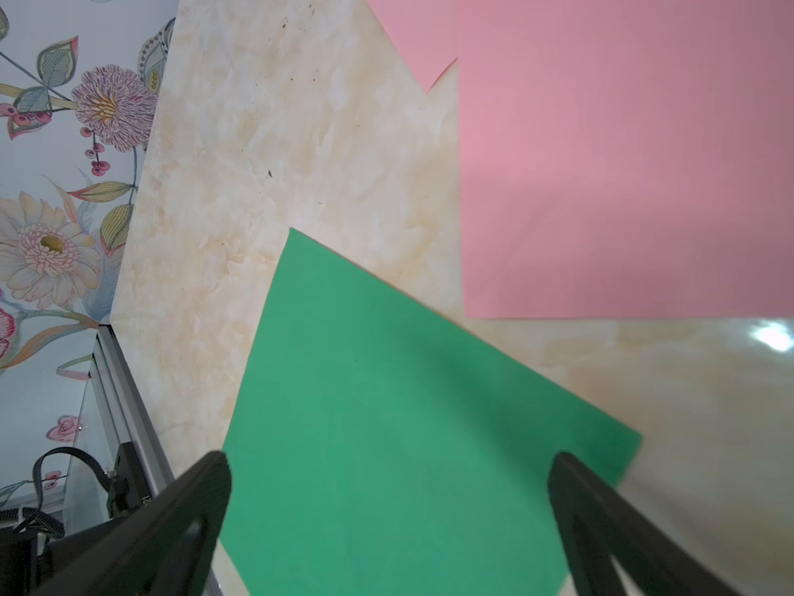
<question>How should I move, left or right, to get my gripper in line with the pink paper @ <418, 23>? Tell me briefly.</question>
<answer>I'd say right.</answer>
<question>my fingertips and the green paper @ <395, 439>, less than 2 cm apart? Reply YES or NO.</question>
<answer>NO.</answer>
<question>Along the viewing direction, how far away is the pink paper @ <418, 23>? (in cm) Tell me briefly.</question>
<answer>The pink paper @ <418, 23> sits about 15.4 cm away.</answer>
